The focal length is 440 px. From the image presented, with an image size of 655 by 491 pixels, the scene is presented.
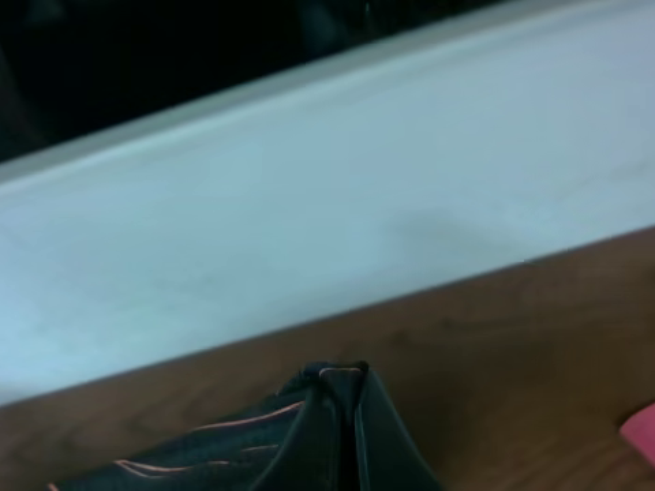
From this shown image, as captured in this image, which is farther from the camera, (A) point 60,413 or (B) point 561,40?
(A) point 60,413

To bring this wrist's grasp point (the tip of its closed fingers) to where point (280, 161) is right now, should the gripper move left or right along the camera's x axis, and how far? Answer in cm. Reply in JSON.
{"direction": "left", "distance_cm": 6.1}

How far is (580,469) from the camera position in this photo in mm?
473

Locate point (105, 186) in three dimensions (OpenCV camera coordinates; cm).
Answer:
(-26.9, -7.2, 54.7)

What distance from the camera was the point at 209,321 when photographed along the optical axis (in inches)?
28.07

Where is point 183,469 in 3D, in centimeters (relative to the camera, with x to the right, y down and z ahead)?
(-19.7, 30.8, 61.4)

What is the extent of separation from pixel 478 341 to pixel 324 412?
1.976ft

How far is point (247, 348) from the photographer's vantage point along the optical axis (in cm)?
74.0

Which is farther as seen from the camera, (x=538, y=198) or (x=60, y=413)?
(x=60, y=413)

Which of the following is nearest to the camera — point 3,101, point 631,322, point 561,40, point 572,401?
point 561,40

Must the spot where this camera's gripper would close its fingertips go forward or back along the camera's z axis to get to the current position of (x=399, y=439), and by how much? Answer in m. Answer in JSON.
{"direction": "back", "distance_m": 0.030}

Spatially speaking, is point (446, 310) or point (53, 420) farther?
point (53, 420)

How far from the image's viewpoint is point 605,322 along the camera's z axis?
589 mm

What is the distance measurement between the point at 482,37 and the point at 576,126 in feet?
0.617

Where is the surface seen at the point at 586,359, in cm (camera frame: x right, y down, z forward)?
(33.7, 14.8, 56.1)

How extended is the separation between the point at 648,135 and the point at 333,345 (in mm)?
535

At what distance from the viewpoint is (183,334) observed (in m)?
0.726

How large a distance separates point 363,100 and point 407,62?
0.063 m

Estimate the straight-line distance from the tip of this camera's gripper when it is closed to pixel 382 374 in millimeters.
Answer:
564

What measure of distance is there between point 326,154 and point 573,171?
347 mm

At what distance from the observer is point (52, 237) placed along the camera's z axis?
58.7 cm

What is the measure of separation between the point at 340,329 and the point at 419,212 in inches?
9.16

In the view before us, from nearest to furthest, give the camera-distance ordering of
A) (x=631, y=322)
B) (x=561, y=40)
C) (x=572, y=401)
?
(x=561, y=40)
(x=572, y=401)
(x=631, y=322)

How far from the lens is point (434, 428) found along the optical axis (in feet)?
1.819

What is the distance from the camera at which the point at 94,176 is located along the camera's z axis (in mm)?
539

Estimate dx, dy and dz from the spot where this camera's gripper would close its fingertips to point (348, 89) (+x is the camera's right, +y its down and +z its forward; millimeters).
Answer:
(20, -210, 401)

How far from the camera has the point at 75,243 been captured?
59.6cm
